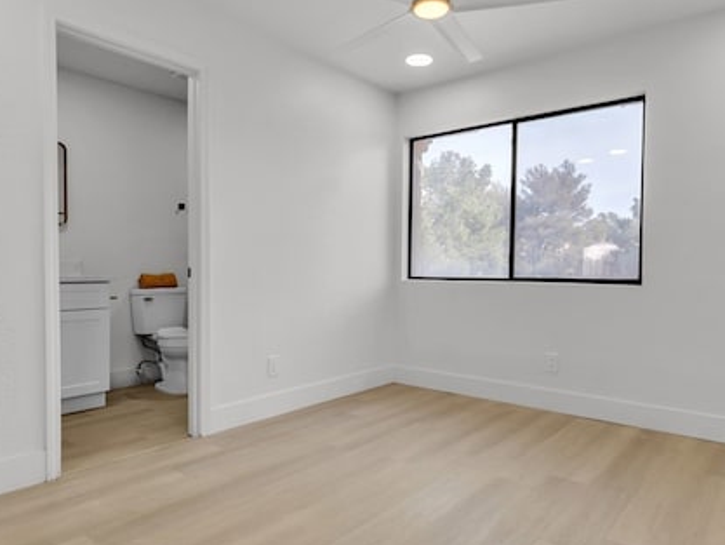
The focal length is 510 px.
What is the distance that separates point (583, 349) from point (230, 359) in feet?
7.41

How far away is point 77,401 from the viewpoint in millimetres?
3589

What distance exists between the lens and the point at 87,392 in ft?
11.8

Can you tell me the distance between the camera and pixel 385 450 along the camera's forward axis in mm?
2777

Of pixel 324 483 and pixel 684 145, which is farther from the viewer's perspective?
pixel 684 145

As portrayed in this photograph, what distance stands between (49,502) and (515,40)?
3.49 meters

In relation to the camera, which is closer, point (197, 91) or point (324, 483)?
point (324, 483)

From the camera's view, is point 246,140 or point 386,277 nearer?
point 246,140

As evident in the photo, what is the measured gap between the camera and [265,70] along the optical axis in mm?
3266

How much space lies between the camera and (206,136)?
2.94 m

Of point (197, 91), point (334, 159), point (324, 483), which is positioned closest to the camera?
point (324, 483)

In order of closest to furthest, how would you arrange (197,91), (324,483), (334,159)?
(324,483)
(197,91)
(334,159)

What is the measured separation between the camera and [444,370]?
408 cm

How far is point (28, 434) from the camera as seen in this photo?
2.31 metres

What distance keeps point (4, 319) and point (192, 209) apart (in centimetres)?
108

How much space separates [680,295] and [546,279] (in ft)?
2.75

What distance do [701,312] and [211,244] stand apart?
285 centimetres

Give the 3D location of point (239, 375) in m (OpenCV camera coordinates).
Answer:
(-0.75, 0.62, 3.18)

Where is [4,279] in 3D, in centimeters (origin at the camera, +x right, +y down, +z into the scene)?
(-152, 3, 223)

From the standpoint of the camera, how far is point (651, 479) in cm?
235

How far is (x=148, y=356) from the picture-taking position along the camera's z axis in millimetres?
4452

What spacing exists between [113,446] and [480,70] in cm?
344

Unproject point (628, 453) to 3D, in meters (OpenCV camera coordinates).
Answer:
(1.40, 0.95, 2.68)
